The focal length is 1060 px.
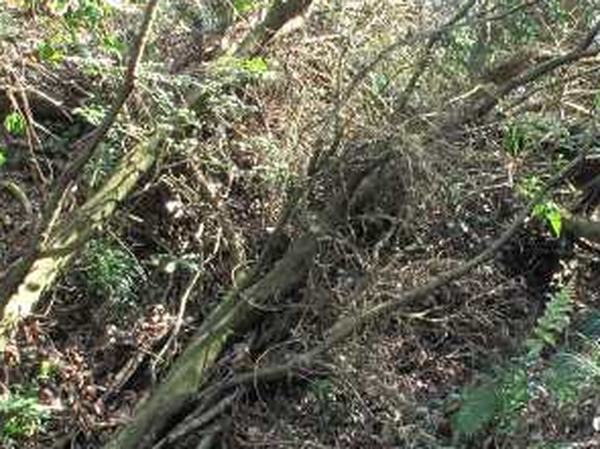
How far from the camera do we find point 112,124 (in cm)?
799

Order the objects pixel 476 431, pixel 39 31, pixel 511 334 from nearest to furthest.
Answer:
pixel 476 431 < pixel 511 334 < pixel 39 31

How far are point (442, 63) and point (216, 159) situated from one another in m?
1.97

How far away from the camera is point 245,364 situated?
7.48 m

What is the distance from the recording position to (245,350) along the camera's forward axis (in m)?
7.54

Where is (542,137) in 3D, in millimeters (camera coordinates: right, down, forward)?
(1790, -649, 7717)

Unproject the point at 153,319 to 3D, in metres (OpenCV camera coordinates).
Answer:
(-1.07, 0.71, 8.05)

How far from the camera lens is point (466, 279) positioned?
7741 millimetres

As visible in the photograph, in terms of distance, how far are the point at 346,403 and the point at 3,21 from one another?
180 inches

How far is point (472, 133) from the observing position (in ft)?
25.7

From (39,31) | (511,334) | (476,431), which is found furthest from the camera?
(39,31)

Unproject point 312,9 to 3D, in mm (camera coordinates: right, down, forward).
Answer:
(114, -1812, 9020)

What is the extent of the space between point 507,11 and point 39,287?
4.11 m

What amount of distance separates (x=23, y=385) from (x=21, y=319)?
44 cm

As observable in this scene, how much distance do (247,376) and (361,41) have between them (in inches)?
121

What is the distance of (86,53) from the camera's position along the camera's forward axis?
335 inches

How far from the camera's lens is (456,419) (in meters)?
6.38

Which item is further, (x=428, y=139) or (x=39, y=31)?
(x=39, y=31)

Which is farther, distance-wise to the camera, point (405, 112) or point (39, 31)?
point (39, 31)

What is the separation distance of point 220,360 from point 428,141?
84.5 inches

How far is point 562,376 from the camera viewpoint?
5.96 meters

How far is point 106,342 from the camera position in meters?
7.88
